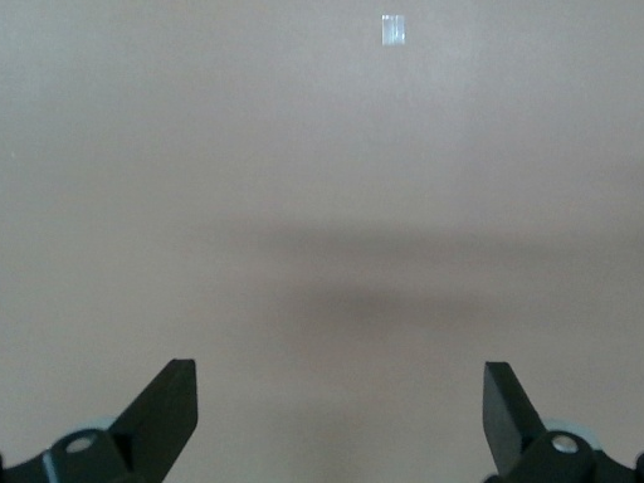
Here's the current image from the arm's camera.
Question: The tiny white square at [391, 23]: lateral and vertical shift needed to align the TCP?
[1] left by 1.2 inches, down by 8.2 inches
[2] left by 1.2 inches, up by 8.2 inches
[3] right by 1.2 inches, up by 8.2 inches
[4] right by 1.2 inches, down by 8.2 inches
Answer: 3

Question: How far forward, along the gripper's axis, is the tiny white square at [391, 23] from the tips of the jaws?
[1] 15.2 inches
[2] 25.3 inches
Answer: 1

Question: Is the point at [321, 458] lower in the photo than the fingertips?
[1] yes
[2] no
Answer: 1

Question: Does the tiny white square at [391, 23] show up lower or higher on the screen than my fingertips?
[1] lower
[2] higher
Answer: 2

